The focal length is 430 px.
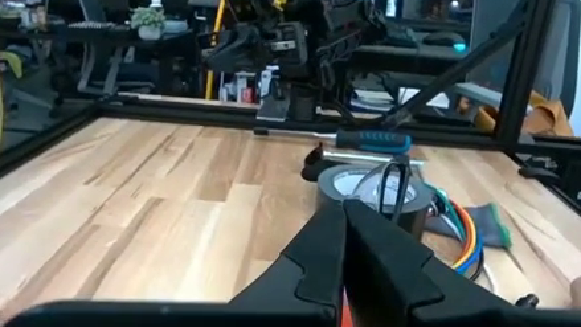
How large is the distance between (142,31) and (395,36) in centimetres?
130.1

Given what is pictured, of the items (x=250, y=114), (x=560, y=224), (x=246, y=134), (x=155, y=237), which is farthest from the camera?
(x=250, y=114)

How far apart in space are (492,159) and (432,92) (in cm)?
15.3

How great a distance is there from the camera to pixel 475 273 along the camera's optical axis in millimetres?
401

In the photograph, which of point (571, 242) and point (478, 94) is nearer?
point (571, 242)

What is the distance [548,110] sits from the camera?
5.084ft

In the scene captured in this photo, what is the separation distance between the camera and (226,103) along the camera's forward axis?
856 mm

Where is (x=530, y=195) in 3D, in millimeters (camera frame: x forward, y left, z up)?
(593, -333, -44)

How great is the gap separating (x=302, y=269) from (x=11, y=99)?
155.25 inches

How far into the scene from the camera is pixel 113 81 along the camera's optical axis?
9.472ft

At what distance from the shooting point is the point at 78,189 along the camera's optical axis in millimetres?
505

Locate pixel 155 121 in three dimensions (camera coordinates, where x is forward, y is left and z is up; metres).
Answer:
(0.767, 0.242, 0.077)

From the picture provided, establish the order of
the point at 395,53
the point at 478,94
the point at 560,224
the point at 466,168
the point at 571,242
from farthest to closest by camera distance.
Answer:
the point at 478,94 > the point at 395,53 > the point at 466,168 > the point at 560,224 > the point at 571,242

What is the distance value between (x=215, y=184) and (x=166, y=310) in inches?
20.37

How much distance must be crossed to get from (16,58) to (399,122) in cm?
324.8

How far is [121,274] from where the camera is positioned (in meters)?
0.370

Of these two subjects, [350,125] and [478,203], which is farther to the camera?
[350,125]

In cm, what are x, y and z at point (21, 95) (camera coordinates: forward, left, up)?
(329.8, 209.1, 52.7)

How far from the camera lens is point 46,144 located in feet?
2.015

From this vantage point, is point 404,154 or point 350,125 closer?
point 404,154

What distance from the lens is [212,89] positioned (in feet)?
3.768

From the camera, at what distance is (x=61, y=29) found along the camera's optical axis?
195.9 centimetres

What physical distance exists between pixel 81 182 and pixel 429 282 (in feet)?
1.761
